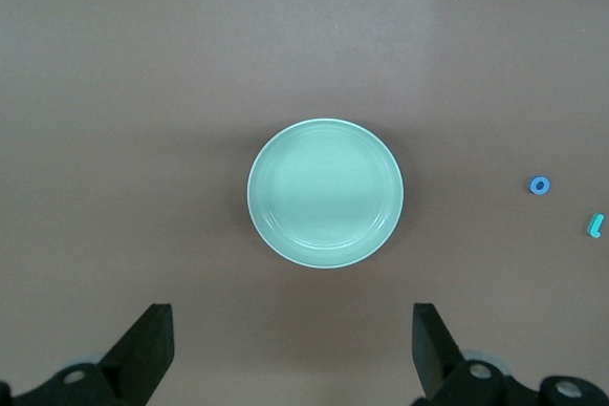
Question: Please report the left/right offset of the green plate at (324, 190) from the gripper.
Answer: 16 mm to the right.

Question: What depth would a depth sensor at the camera report for the green plate?
Answer: 535 mm.

